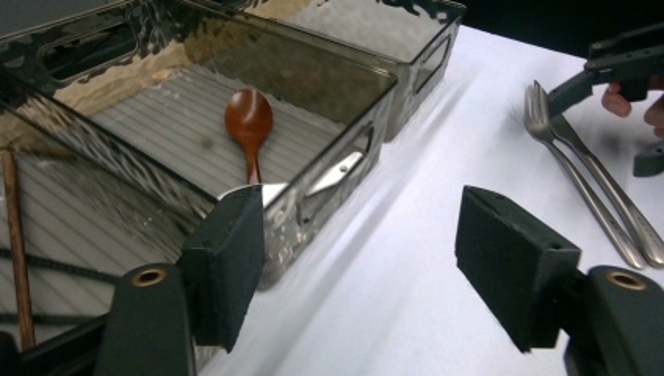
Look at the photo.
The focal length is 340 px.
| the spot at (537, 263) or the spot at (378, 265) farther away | spot at (378, 265) |
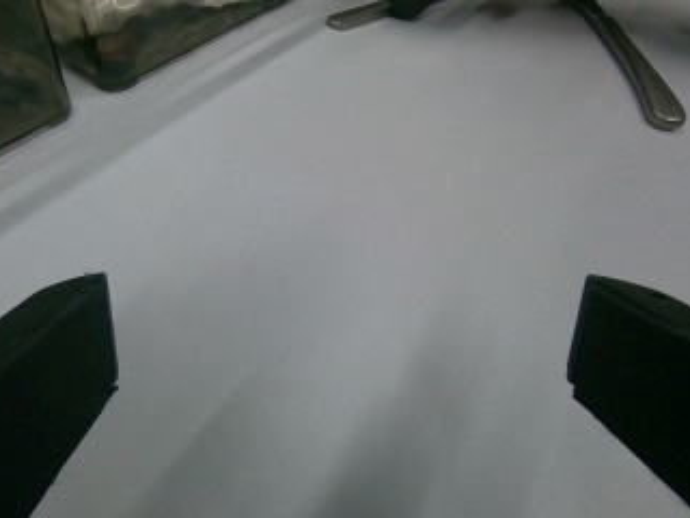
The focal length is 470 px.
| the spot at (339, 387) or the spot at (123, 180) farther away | spot at (123, 180) |
